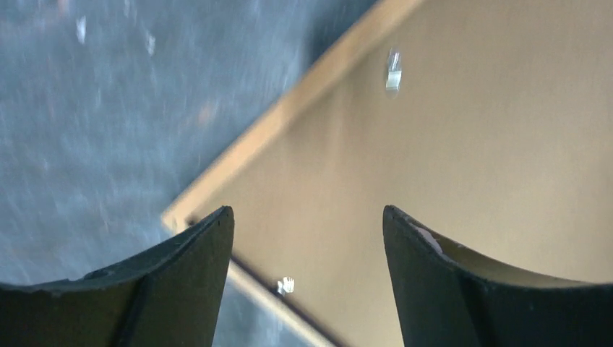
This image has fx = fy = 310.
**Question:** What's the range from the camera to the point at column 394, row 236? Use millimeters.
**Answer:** 126

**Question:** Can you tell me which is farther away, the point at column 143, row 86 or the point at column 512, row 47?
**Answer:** point at column 143, row 86

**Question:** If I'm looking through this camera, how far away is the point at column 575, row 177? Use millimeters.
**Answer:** 205

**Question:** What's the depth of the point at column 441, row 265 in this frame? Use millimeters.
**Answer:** 81

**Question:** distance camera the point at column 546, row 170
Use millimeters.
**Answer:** 205

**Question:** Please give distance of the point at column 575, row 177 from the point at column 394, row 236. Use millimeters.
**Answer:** 163

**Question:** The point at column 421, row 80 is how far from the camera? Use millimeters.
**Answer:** 192

